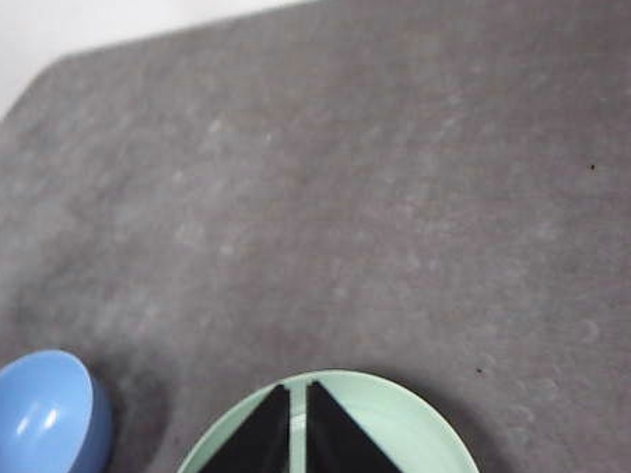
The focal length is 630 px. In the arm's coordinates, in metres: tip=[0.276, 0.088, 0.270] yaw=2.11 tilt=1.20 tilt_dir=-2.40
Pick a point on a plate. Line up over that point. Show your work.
Plate: at (426, 458)
Spot straight below the gripper: below the image
Offset right in the image: about -0.037 m
Offset up in the image: about 0.100 m
Image right, in the arm's axes = (cos(yaw), sin(yaw)) = (cos(2.11), sin(2.11)) = (-0.513, 0.858)
Image up, in the arm's axes = (-sin(yaw), cos(yaw)) = (-0.858, -0.513)
Move = offset right * image right + offset up * image up = -0.037 * (-0.513, 0.858) + 0.100 * (-0.858, -0.513) = (-0.067, -0.083) m
Target = tip + move = (0.276, 0.088) + (-0.067, -0.083) = (0.209, 0.005) m
Distance to move = sqrt((-0.067)^2 + (-0.083)^2) = 0.107 m
Lined up to begin with (within 0.02 m)? 0.107 >= 0.02, so no
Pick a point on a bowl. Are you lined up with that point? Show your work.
Bowl: at (20, 445)
Spot straight below the gripper: below the image
Offset right in the image: about -0.345 m
Offset up in the image: about 0.171 m
Image right, in the arm's axes = (cos(yaw), sin(yaw)) = (cos(2.11), sin(2.11)) = (-0.513, 0.858)
Image up, in the arm's axes = (-sin(yaw), cos(yaw)) = (-0.858, -0.513)
Move = offset right * image right + offset up * image up = -0.345 * (-0.513, 0.858) + 0.171 * (-0.858, -0.513) = (0.030, -0.384) m
Target = tip + move = (0.276, 0.088) + (0.030, -0.384) = (0.306, -0.296) m
Distance to move = sqrt(0.030^2 + (-0.384)^2) = 0.385 m
Lined up (within 0.02 m)? 0.385 >= 0.02, so no
